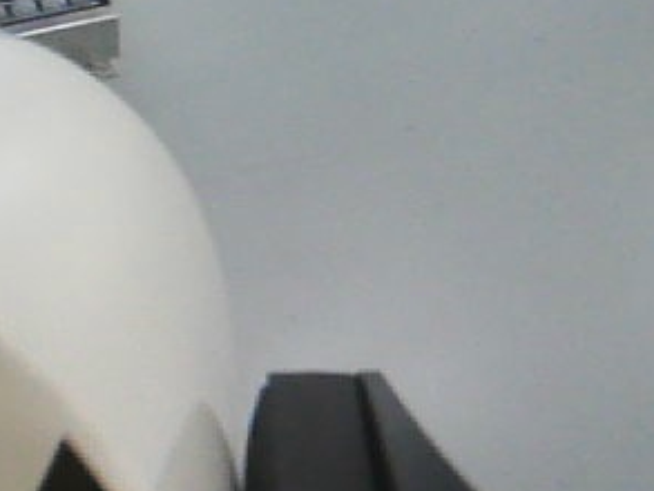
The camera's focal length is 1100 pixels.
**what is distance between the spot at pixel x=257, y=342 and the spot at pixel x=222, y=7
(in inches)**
20.6 in

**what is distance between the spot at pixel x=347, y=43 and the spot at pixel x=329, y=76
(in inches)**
2.5 in

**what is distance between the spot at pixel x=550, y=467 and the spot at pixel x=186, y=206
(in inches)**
42.3 in

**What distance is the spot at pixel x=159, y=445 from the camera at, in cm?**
9.3 cm

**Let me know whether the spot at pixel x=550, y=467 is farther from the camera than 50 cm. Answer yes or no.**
Yes

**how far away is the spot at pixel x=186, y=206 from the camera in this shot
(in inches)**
5.4 in

